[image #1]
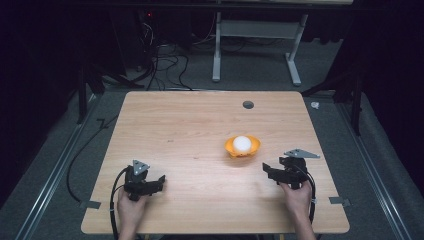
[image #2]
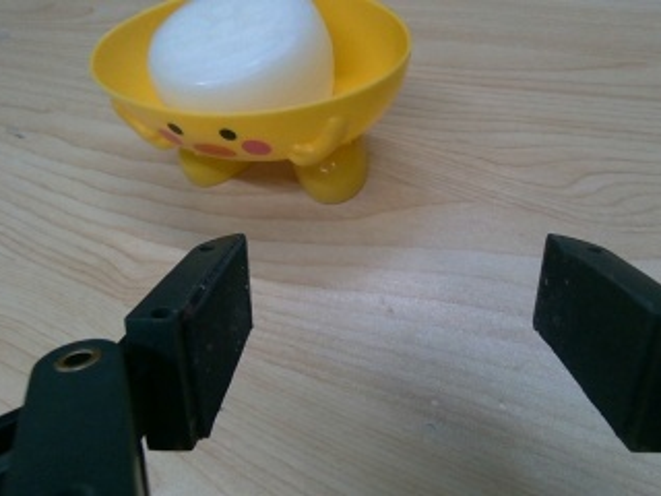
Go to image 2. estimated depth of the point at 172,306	7.3 cm
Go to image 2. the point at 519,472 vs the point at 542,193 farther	The point at 542,193
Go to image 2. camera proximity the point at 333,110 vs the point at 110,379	The point at 110,379
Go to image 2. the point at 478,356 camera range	14.3 cm
